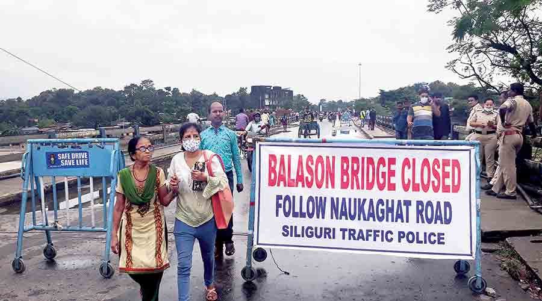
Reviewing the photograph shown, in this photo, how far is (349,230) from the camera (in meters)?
4.36

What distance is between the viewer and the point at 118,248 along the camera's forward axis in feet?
11.7

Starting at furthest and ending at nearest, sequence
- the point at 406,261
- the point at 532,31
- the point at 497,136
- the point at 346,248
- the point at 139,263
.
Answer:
the point at 532,31, the point at 497,136, the point at 406,261, the point at 346,248, the point at 139,263

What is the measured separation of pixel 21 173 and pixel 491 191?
7662 millimetres

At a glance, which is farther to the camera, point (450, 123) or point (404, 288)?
point (450, 123)

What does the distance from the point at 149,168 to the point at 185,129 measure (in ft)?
1.52

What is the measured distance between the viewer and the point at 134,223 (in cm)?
354

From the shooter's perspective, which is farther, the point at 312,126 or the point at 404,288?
the point at 312,126

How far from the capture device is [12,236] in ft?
21.6

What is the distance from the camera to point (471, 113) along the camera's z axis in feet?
29.7

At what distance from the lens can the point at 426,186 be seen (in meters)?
4.28

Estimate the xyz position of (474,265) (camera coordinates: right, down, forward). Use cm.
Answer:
(237, 135, 502)

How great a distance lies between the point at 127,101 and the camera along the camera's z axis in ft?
158

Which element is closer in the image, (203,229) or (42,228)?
(203,229)

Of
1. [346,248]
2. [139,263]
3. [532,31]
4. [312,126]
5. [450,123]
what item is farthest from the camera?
[312,126]

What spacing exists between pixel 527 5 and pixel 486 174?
397cm

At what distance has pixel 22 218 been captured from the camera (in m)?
5.26

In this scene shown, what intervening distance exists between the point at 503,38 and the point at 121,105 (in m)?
38.5

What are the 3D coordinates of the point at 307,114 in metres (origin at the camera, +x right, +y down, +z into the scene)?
(1.89, -1.89, 22.27)

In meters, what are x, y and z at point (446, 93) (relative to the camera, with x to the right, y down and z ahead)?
(32.18, -10.54, 78.81)

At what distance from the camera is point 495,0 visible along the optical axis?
27.1ft

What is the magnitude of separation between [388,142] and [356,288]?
5.04ft

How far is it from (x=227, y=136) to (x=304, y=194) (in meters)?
1.40
